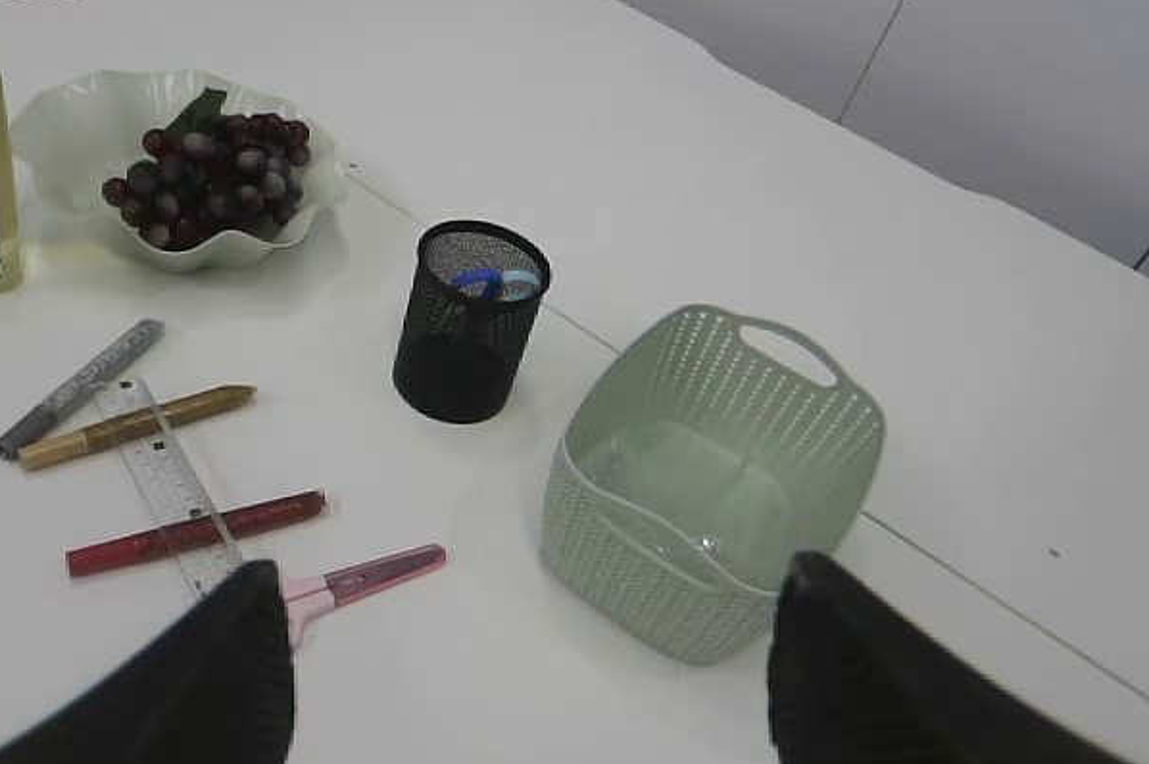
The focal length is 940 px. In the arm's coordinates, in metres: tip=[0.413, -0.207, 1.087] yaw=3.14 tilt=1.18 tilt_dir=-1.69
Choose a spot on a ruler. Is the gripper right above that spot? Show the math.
Ruler: pixel (170, 484)
Spot straight below the gripper: below the picture
Offset right in the picture ≈ -0.095 m
Offset up in the picture ≈ 0.237 m
Picture right, in the arm's axes = (cos(yaw), sin(yaw)) = (cos(3.14), sin(3.14)) = (-1.000, 0.002)
Picture up, in the arm's axes = (-sin(yaw), cos(yaw)) = (-0.002, -1.000)
Move = offset right × picture right + offset up × picture up = -0.095 × (-1.000, 0.002) + 0.237 × (-0.002, -1.000) = (0.095, -0.237) m
New position = tip + move = (0.413, -0.207) + (0.095, -0.237) = (0.508, -0.444) m
Distance to move = √(0.095² + (-0.237)²) = 0.255 m
Lined up (within 0.02 m)? 0.255 ≥ 0.02, so no
